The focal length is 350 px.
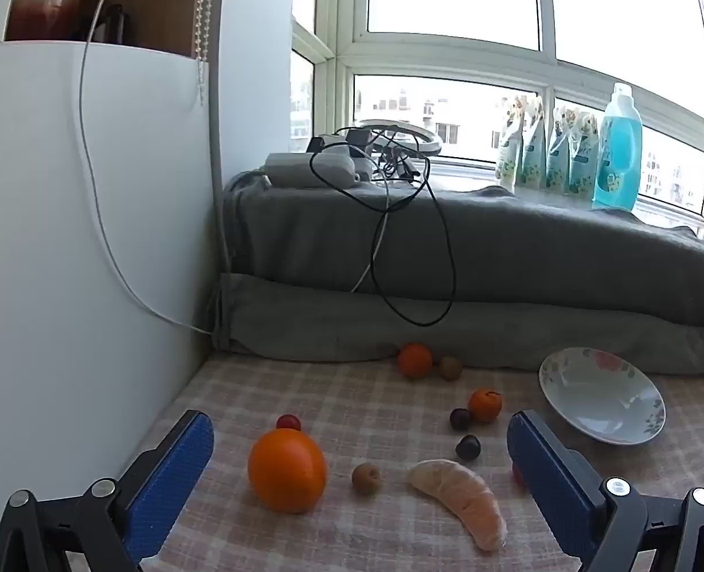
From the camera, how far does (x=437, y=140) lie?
898 millimetres

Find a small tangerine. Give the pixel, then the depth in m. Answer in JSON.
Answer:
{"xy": [484, 405], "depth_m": 0.333}

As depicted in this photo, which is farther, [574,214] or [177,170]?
[574,214]

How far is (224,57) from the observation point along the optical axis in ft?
1.305

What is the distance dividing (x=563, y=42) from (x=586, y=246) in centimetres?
103.5

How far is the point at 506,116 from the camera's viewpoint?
2.381 ft

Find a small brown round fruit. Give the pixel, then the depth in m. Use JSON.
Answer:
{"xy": [366, 478], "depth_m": 0.263}

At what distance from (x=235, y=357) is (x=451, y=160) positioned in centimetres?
96.3

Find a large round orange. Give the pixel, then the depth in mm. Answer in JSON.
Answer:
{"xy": [286, 469], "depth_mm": 233}

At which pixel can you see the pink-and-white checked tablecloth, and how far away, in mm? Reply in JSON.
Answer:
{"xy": [395, 571], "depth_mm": 194}

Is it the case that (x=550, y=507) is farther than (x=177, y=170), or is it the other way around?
(x=177, y=170)

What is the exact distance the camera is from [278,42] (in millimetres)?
558

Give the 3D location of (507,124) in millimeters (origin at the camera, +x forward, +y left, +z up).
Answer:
(725, -367, 395)

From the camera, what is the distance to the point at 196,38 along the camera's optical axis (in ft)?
1.093

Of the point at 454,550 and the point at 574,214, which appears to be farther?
the point at 574,214

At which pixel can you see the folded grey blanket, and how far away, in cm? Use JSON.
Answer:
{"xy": [481, 262], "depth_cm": 43.3}

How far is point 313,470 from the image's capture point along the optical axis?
242 millimetres

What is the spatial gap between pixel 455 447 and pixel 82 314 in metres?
0.376

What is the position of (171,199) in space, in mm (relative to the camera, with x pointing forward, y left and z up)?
(367, 211, 105)

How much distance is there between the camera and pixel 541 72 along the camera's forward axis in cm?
88.2

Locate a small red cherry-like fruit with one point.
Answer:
(288,422)

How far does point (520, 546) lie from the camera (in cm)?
20.0

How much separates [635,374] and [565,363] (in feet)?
0.360
